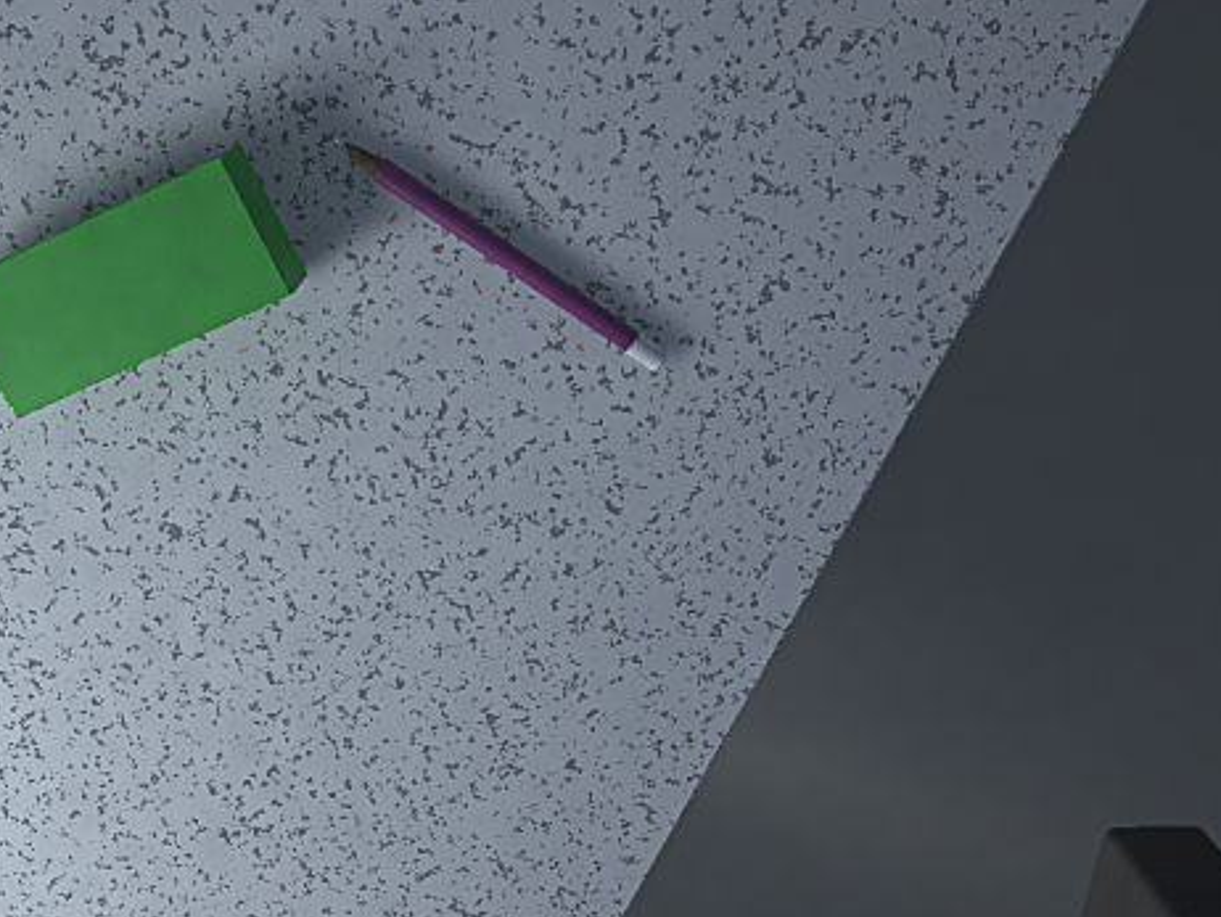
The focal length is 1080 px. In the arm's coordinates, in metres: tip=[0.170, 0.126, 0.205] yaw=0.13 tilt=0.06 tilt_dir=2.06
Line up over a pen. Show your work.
Pen: pixel (506, 257)
Where the gripper would land: (496, 280)
Offset right in the picture ~ 0.003 m
Offset up in the picture ~ 0.010 m
Picture right, in the arm's axes = (cos(yaw), sin(yaw)) = (cos(0.13), sin(0.13)) = (0.992, 0.130)
Picture up, in the arm's axes = (-sin(yaw), cos(yaw)) = (-0.130, 0.992)
Move = offset right * picture right + offset up * picture up = 0.003 * (0.992, 0.130) + 0.010 * (-0.130, 0.992) = (0.002, 0.010) m
Target = tip + move = (0.170, 0.126) + (0.002, 0.010) = (0.172, 0.136) m
Length of the move = sqrt(0.002**2 + 0.010**2) = 0.010 m
Lined up before the move (within 0.02 m)? 0.010 < 0.02, so yes
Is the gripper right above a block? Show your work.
Block: pixel (128, 284)
Where the gripper would land: (496, 280)
Offset right in the picture ~ -0.114 m
Offset up in the picture ~ 0.007 m
Picture right, in the arm's axes = (cos(yaw), sin(yaw)) = (cos(0.13), sin(0.13)) = (0.992, 0.130)
Picture up, in the arm's axes = (-sin(yaw), cos(yaw)) = (-0.130, 0.992)
Move = offset right * picture right + offset up * picture up = -0.114 * (0.992, 0.130) + 0.007 * (-0.130, 0.992) = (-0.114, -0.008) m
Target = tip + move = (0.170, 0.126) + (-0.114, -0.008) = (0.056, 0.118) m
Length of the move = sqrt((-0.114)**2 + (-0.008)**2) = 0.114 m
Lined up (within 0.02 m)? 0.114 >= 0.02, so no
